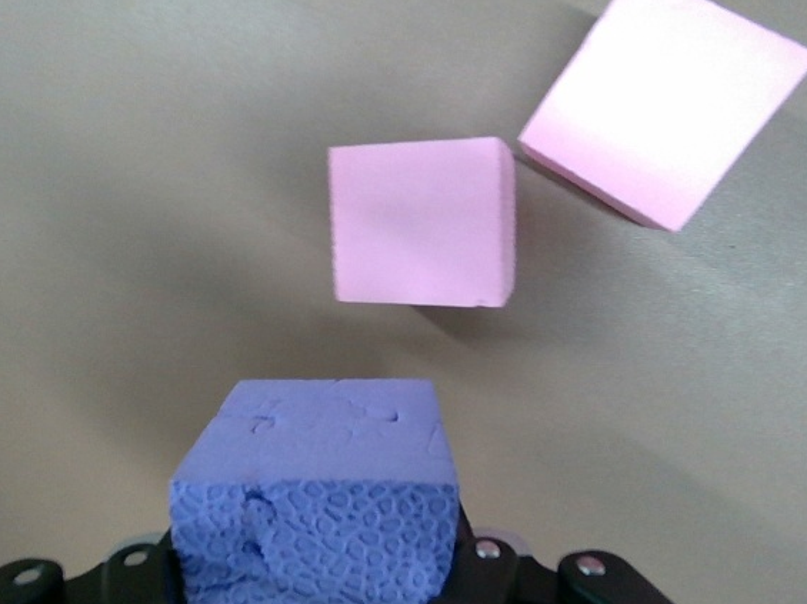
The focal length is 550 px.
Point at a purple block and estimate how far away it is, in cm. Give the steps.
Pixel: (422, 209)
Opposite edges: (422, 142), (422, 304)
Size in the image = 304 − 142 = 162 px
Actual size ≈ 5.8 cm
Distance = focal length × actual size / size in the image = 550 × 5.8 / 162 = 19.7 cm
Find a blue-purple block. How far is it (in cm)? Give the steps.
Pixel: (313, 497)
Opposite edges: (170, 506), (457, 506)
Size in the image = 457 − 170 = 287 px
Actual size ≈ 5.9 cm
Distance = focal length × actual size / size in the image = 550 × 5.9 / 287 = 11.3 cm
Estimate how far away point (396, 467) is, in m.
0.117
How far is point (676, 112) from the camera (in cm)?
16.5
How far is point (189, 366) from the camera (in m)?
0.309
